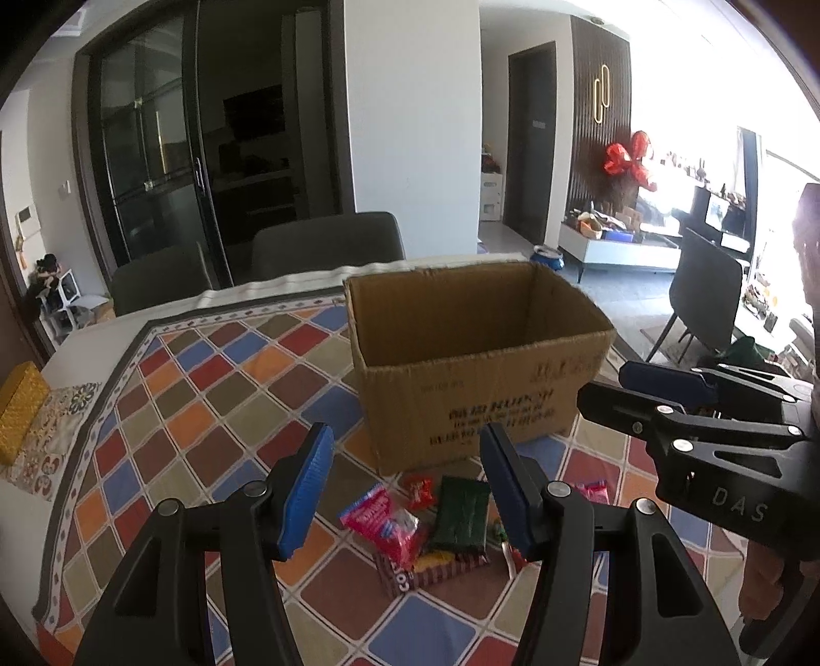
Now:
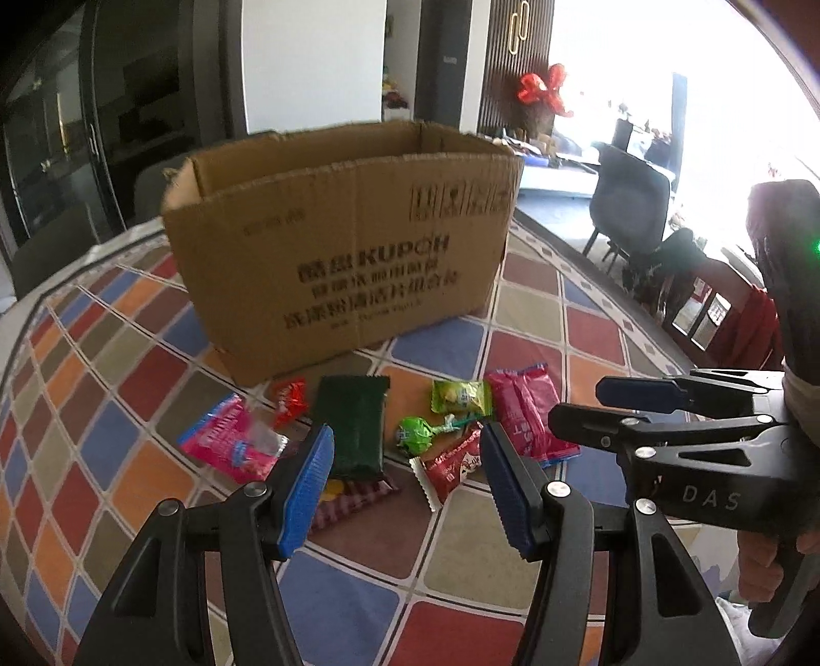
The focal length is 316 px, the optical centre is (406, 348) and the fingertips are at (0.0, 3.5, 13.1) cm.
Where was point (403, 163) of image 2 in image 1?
[533, 349]
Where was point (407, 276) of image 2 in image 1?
[520, 414]
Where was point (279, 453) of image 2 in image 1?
[414, 530]
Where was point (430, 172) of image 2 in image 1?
[549, 353]
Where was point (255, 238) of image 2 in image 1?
[427, 394]
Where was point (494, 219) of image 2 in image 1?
[587, 374]
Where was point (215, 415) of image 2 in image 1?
[368, 499]
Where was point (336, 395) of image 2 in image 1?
[455, 493]
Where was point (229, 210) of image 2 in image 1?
[413, 377]
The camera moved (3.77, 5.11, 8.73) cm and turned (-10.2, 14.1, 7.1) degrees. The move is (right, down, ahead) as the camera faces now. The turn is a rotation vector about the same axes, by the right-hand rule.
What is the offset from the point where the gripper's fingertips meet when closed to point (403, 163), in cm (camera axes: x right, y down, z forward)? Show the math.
Same point in image 1: (533, 349)
Lens distortion: too large to triangulate
Estimated depth ≈ 14.8 cm
Right of the camera ≈ -0.2 cm
Down from the camera ≈ -9.9 cm
From the fingertips = (right, down, depth) - fingertips = (-0.2, -9.9, 14.8) - (0.0, 3.5, 13.1) = (-0.2, -13.4, 1.7) cm
Between the fingers? no
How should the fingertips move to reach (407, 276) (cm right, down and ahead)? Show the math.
Same point in image 1: (520, 414)
Lens distortion: too large to triangulate
Estimated depth ≈ 21.4 cm
Right of the camera = (x - centre x) · depth / focal length = (407 - 406) · 21.4 / 316 = 0.1 cm
Down from the camera = (y - centre y) · depth / focal length = (276 - 348) · 21.4 / 316 = -4.9 cm
From the fingertips = (right, down, depth) - fingertips = (0.1, -4.9, 21.4) - (0.0, 3.5, 13.1) = (0.1, -8.4, 8.3) cm
Between the fingers? no
